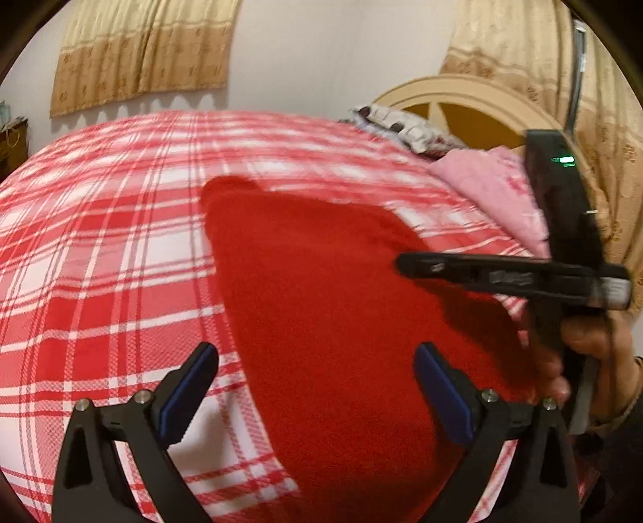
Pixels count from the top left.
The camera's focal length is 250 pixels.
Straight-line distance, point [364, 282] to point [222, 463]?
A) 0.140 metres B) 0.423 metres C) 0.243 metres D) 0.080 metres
A)
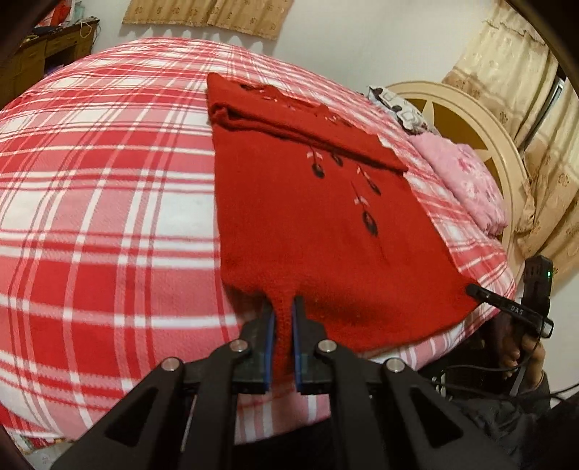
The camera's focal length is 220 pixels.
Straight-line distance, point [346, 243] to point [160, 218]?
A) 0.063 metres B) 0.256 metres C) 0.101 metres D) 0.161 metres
D)
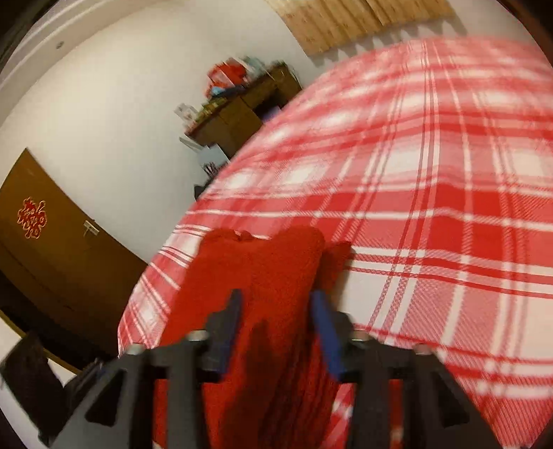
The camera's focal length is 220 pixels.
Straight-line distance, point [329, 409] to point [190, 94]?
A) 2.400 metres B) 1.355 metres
A)
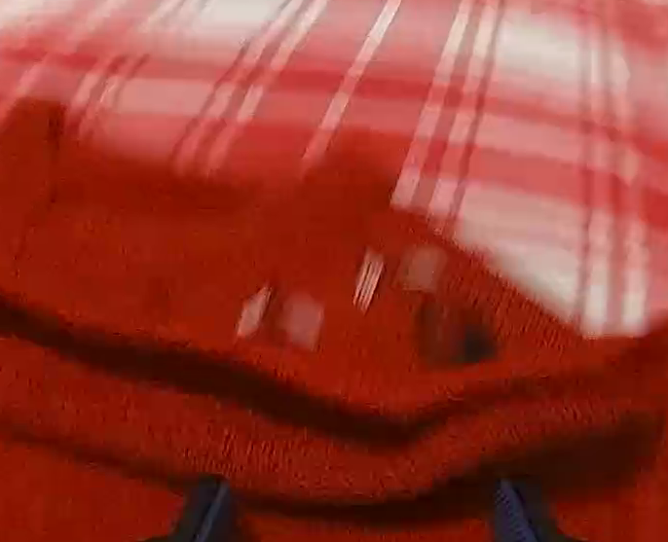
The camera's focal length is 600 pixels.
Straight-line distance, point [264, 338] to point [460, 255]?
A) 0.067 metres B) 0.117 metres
A)
